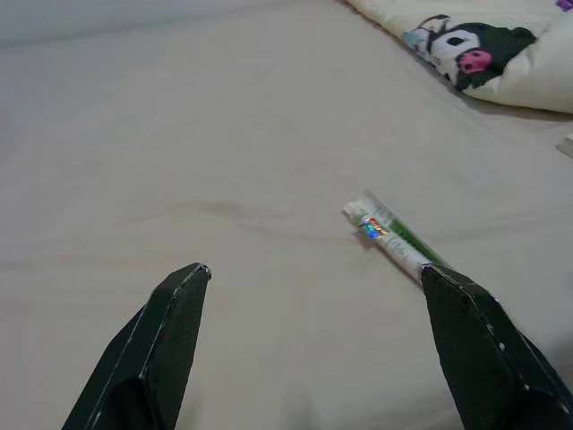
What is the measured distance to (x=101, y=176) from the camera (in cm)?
44.4

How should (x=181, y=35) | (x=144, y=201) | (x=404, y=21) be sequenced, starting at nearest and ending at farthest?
(x=144, y=201)
(x=404, y=21)
(x=181, y=35)

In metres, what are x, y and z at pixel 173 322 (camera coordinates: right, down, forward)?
(-0.026, 0.024, 0.082)

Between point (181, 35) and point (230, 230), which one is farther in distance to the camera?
point (181, 35)

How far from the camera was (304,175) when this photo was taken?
0.425m

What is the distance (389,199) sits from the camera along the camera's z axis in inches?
15.39

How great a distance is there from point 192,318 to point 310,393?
0.655 ft

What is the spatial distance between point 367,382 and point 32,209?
0.397 m

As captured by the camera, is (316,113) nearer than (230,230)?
No

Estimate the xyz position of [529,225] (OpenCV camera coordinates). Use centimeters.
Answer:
(23.8, 1.1, 36.3)

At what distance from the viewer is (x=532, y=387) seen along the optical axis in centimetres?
6.4

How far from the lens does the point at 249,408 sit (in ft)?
0.843

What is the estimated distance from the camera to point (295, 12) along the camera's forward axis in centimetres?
82.0

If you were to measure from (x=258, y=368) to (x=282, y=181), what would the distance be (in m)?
0.212

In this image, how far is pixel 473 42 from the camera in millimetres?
537

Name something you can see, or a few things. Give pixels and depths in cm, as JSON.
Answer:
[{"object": "tube", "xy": [394, 237], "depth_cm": 34.3}]

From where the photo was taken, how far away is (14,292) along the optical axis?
0.333m

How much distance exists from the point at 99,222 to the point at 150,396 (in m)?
0.368
